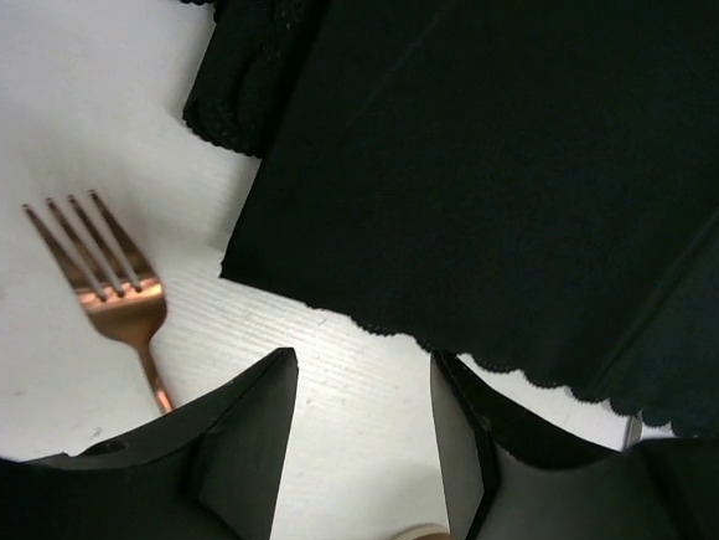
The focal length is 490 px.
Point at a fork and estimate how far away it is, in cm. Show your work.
Position in the image: (125, 307)
Edge pixels: (87, 314), (154, 273)
Size in the image = √((154 − 87)² + (314 − 273)²) = 79 px
True size ≈ 2.7 cm
Depth = focal length × true size ÷ size in the image = 490 × 2.7 ÷ 79 = 16.7 cm
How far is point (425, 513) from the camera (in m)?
0.286
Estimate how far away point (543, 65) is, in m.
0.186
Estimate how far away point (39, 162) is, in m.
0.146
